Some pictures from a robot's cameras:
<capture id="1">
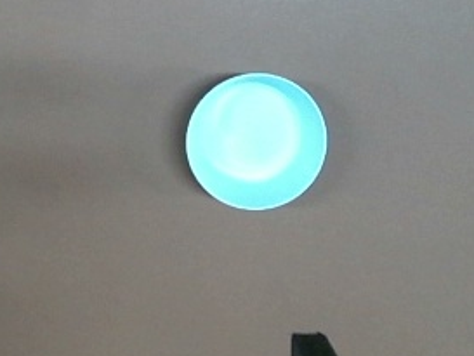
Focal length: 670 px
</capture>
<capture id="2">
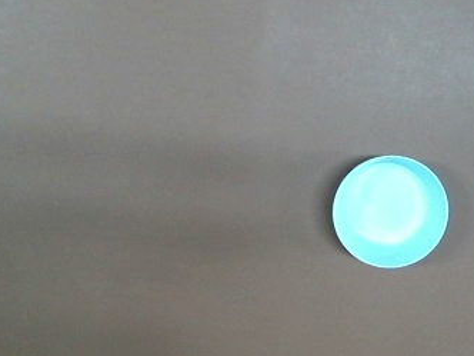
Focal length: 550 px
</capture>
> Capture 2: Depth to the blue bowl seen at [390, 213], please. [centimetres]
Its depth is about 60.3 cm.
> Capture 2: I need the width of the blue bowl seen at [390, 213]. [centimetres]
Approximately 12.3 cm.
